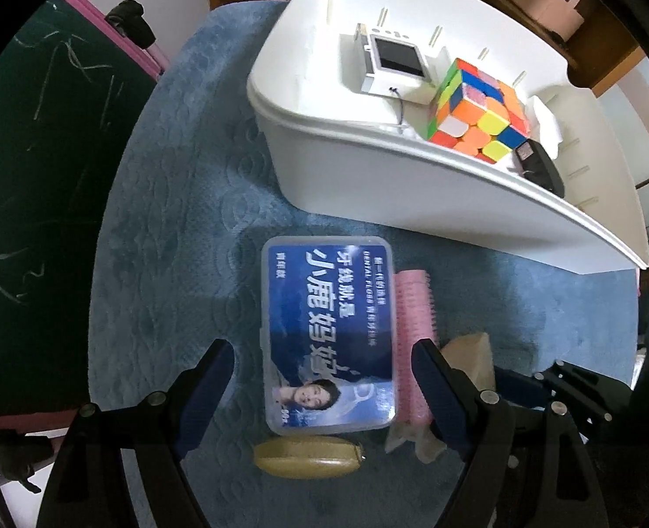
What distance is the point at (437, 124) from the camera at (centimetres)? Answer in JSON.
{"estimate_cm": 14.7}

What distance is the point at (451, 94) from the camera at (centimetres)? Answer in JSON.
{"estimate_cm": 13.1}

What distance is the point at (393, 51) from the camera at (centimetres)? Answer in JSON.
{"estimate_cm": 15.4}

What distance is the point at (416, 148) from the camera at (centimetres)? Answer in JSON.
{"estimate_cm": 6.9}

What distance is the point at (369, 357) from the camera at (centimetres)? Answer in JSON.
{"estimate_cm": 10.4}

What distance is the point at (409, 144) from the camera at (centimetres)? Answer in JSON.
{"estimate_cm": 6.8}

